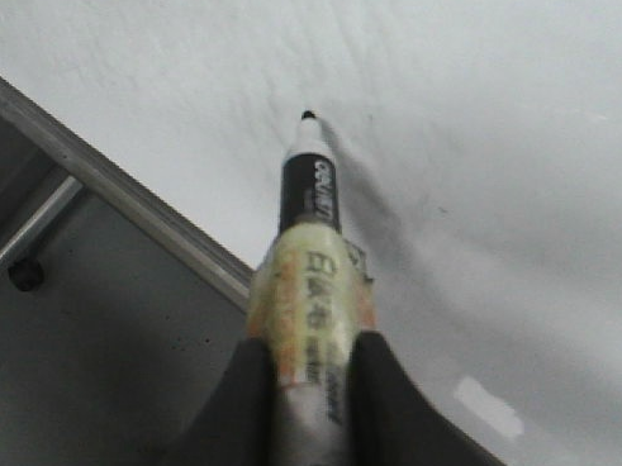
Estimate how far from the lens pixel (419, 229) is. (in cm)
approx. 18.7 centimeters
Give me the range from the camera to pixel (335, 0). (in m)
approx. 0.173 meters
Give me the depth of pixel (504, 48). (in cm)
approx. 14.9 centimeters
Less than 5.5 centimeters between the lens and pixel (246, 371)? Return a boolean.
false
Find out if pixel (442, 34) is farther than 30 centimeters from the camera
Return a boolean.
false
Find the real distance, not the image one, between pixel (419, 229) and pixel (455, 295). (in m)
approx. 0.023 meters
